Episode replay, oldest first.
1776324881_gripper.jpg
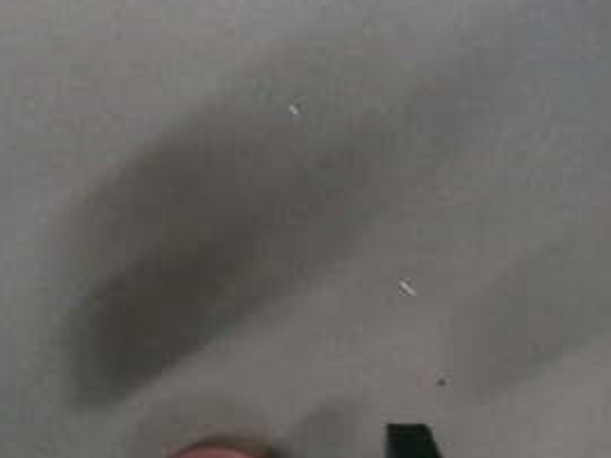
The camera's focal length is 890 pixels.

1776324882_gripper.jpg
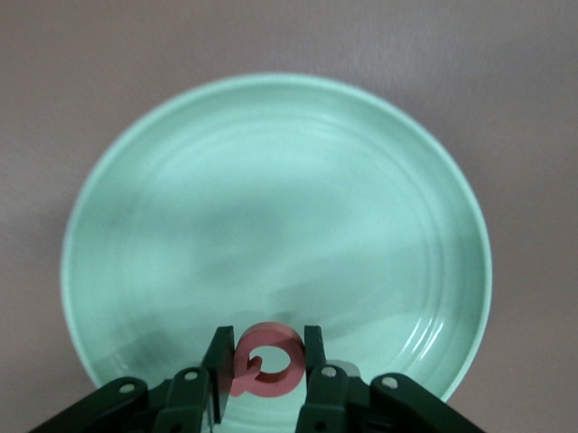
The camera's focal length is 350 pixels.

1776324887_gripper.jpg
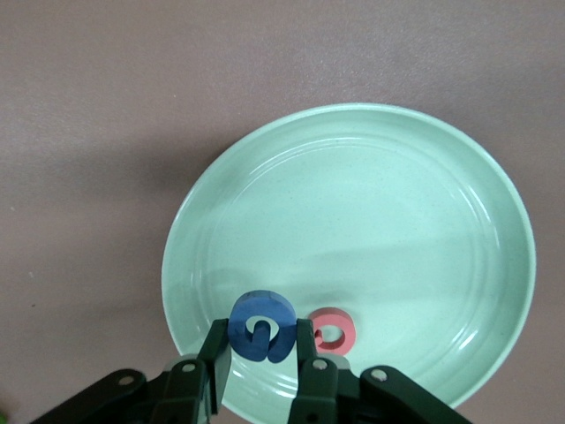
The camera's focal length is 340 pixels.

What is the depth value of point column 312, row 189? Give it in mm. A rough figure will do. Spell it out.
One hundred eighty-eight millimetres
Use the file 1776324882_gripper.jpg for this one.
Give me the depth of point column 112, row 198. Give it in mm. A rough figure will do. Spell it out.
One hundred sixty millimetres
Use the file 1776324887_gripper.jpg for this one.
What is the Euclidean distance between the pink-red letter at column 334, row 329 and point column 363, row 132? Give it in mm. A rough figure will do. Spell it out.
One hundred seventeen millimetres
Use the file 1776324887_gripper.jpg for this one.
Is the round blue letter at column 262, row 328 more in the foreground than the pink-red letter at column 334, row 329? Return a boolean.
True
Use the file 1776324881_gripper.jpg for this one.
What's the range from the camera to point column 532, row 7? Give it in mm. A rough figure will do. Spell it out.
One hundred sixty-three millimetres
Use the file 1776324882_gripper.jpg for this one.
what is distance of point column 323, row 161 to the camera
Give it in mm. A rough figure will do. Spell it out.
One hundred sixty-eight millimetres
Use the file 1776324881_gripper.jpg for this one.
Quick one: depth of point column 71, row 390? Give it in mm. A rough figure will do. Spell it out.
One hundred eighty millimetres
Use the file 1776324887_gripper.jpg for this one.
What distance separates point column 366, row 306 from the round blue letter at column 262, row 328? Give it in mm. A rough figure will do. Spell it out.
Eighty-two millimetres
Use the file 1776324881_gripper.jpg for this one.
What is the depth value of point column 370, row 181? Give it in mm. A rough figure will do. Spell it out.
One hundred seventy-one millimetres
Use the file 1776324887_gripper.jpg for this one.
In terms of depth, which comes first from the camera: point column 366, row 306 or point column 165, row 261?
Point column 165, row 261
